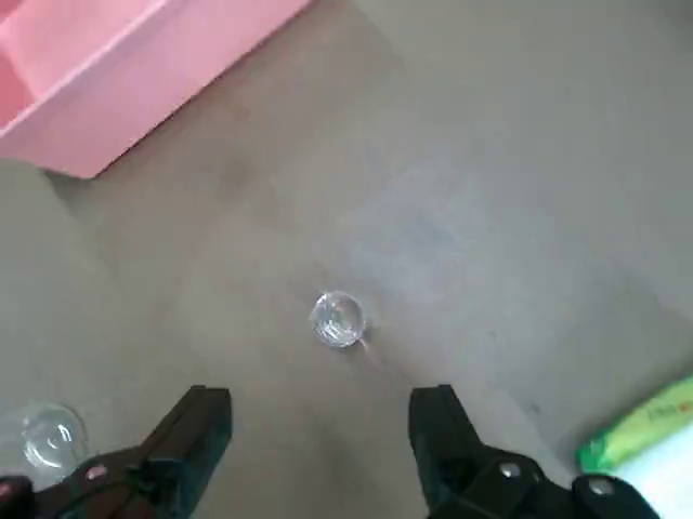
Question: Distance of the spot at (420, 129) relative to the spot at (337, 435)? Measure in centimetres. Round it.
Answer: 26 cm

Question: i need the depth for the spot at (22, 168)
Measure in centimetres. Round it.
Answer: 42 cm

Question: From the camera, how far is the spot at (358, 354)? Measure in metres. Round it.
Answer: 0.34 m

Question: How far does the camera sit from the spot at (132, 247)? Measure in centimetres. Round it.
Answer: 39 cm

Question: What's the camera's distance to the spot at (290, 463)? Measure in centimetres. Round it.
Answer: 34 cm

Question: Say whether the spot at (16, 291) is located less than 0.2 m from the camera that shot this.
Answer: no

